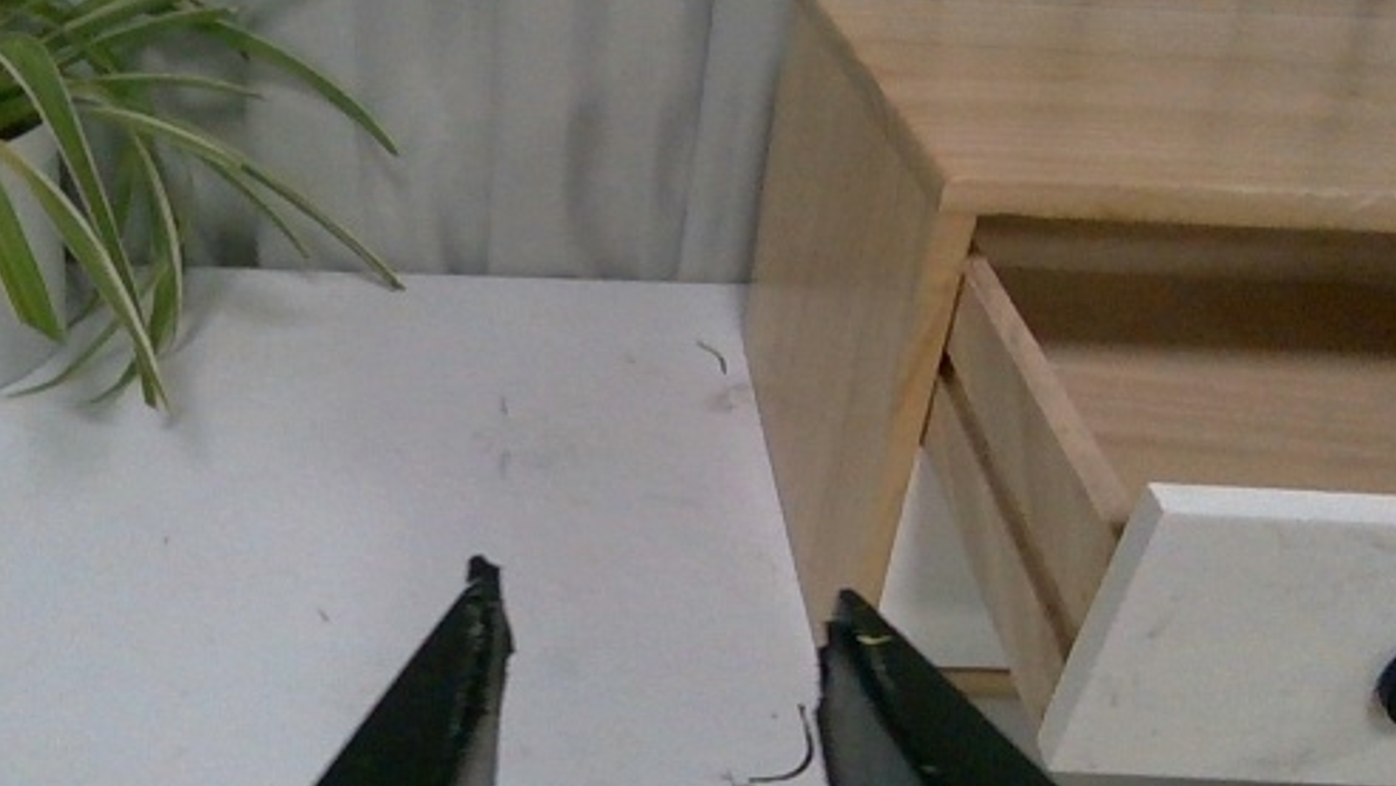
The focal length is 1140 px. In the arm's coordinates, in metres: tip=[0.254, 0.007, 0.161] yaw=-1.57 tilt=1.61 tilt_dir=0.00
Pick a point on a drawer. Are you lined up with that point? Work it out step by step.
Drawer: pixel (1190, 455)
Where the gripper would land if lowered vertically: below the image
Gap right in the image ≈ 0.201 m
Gap up in the image ≈ 0.217 m
Image right, in the arm's axes = (cos(yaw), sin(yaw)) = (cos(-1.57), sin(-1.57)) = (0.001, -1.000)
Image up, in the arm's axes = (-sin(yaw), cos(yaw)) = (1.000, 0.001)
Move = gap right × image right + gap up × image up = 0.201 × (0.001, -1.000) + 0.217 × (1.000, 0.001) = (0.217, -0.201) m
Target = tip + move = (0.254, 0.007) + (0.217, -0.201) = (0.471, -0.194) m
Length of the move = √(0.217² + (-0.201)²) = 0.296 m
Lined up (within 0.02 m)? 0.296 ≥ 0.02, so no
